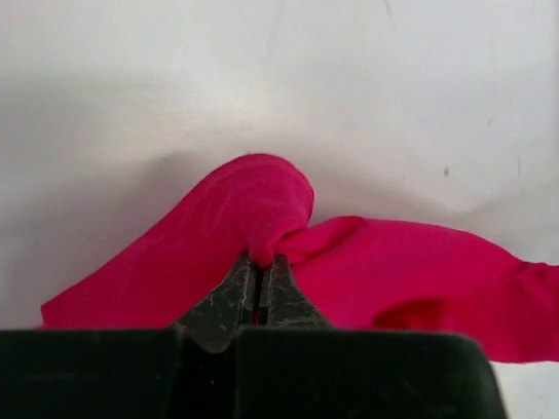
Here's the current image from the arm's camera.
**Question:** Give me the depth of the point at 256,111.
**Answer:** Roughly 30.0 centimeters from the viewpoint.

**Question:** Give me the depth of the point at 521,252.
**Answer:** Roughly 46.8 centimeters from the viewpoint.

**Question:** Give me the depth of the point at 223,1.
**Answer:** Roughly 27.8 centimeters from the viewpoint.

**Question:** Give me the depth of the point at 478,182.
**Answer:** Roughly 41.7 centimeters from the viewpoint.

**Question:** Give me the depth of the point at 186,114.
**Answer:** Roughly 27.8 centimeters from the viewpoint.

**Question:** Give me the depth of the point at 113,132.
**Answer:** Roughly 26.0 centimeters from the viewpoint.

